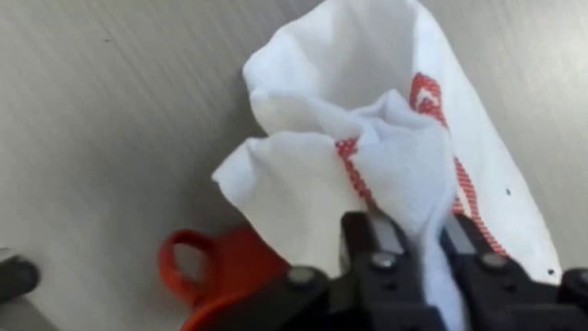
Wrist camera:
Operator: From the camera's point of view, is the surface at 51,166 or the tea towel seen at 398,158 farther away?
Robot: The surface at 51,166
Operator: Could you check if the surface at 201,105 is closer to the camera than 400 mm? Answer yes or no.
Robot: Yes
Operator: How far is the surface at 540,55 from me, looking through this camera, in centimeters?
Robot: 32.0 cm
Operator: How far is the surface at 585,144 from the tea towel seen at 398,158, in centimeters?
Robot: 23.8 cm
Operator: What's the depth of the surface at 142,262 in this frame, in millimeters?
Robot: 372 mm
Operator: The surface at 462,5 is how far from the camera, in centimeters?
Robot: 30.9 cm
